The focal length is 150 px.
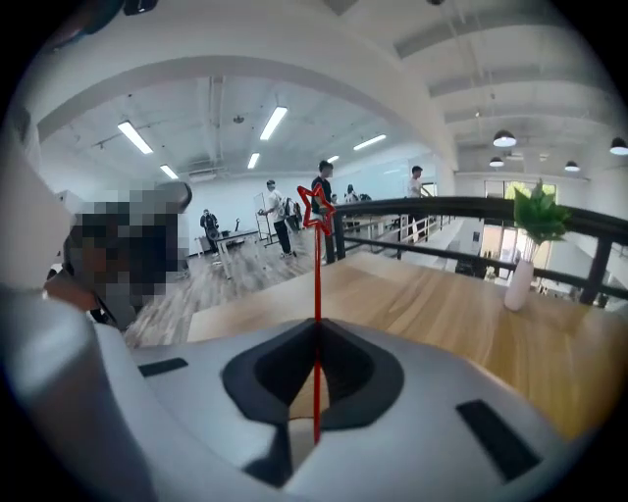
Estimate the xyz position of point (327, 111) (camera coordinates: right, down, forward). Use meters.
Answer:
(0.302, -3.766, 3.242)

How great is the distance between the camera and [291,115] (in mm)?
3228

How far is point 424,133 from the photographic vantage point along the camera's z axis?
2.009 meters

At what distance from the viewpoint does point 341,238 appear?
1.122 metres

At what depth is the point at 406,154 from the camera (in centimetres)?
424.6

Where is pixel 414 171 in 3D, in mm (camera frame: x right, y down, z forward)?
(2183, -1696, 2731)

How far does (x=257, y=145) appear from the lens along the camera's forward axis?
4.548 m

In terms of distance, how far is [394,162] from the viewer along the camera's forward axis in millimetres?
4640

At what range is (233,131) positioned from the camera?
3376 millimetres

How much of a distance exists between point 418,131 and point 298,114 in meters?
3.104

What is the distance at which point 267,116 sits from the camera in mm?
3110

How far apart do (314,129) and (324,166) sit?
323.1 cm

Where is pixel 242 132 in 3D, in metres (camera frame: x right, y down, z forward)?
(-2.231, -3.482, 3.571)

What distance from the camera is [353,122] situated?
386.0 cm
